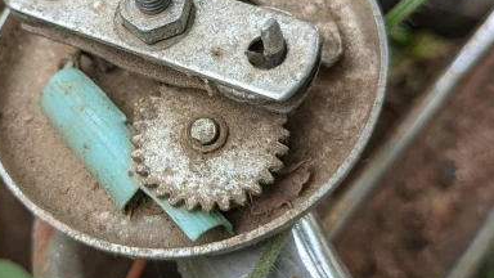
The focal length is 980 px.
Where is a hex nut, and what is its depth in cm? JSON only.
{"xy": [158, 21], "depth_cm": 12.9}
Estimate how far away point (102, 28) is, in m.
0.134
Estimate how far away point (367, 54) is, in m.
0.137
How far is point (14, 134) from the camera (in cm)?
14.5
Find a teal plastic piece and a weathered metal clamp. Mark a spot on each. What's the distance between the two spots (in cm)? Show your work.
Teal plastic piece: at (108, 144), depth ≈ 13.6 cm
Weathered metal clamp: at (164, 28), depth ≈ 12.9 cm
Offset across the image ≈ 1.8 cm
Depth offset = 13.6 - 12.9 = 0.7 cm
Total distance = √(offset across the image² + depth offset²) = √(1.8² + 0.7²) = 1.9 cm
